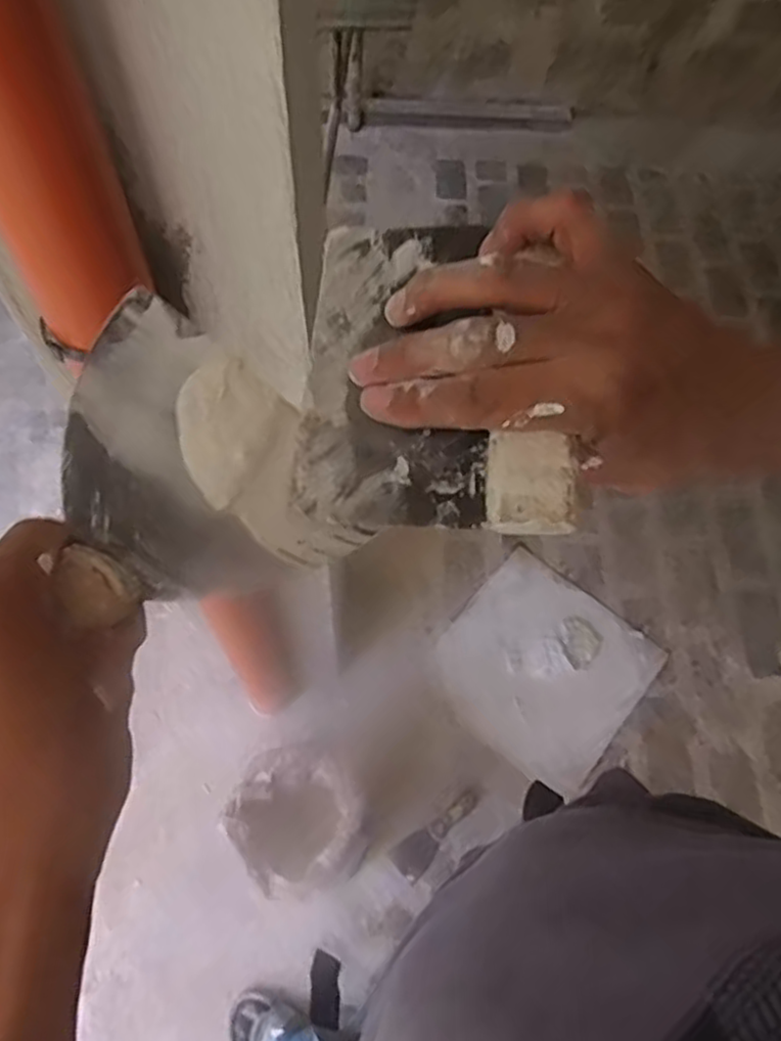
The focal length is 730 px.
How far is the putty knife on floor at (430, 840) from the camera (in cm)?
140.4
